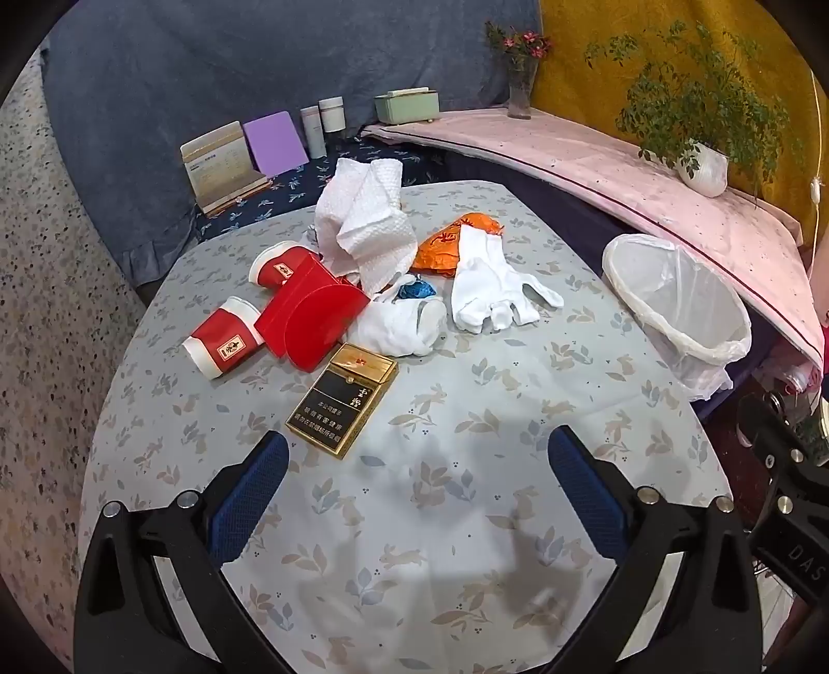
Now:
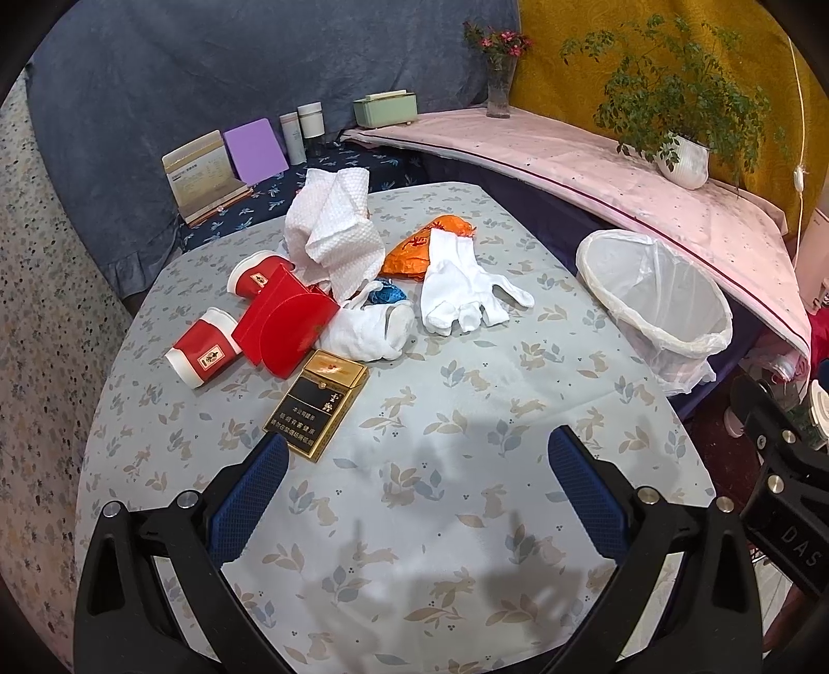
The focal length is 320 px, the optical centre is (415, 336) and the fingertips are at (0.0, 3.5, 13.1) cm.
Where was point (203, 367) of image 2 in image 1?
[223, 358]
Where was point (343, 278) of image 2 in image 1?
[373, 270]
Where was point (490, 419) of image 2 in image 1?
[522, 419]
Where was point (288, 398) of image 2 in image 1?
[314, 392]
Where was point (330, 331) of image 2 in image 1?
[358, 324]
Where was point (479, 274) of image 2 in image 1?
[509, 273]
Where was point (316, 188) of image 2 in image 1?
[347, 178]
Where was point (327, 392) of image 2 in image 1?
[355, 386]
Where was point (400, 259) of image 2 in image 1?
[429, 254]
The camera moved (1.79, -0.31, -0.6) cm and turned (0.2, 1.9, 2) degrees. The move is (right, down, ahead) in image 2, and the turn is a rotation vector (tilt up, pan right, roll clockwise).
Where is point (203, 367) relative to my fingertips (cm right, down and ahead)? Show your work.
Same point in image 1: (223, 358)
Lens distortion: too large to triangulate
Estimated depth ≈ 27.0 cm
Right of the camera ≈ -21.4 cm
Down from the camera ≈ 3.1 cm
Offset = (right, down, depth) - fingertips = (-21.4, 3.1, 27.0) - (0.0, 3.5, 13.1) = (-21.4, -0.4, 13.9) cm
Is that point where the fingertips would close? no
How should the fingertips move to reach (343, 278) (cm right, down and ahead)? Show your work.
Same point in image 1: (373, 270)
Lens distortion: too large to triangulate
Estimated depth ≈ 30.6 cm
Right of the camera ≈ -7.1 cm
Down from the camera ≈ -5.8 cm
Offset = (right, down, depth) - fingertips = (-7.1, -5.8, 30.6) - (0.0, 3.5, 13.1) = (-7.1, -9.3, 17.5) cm
Is that point where the fingertips would close? no
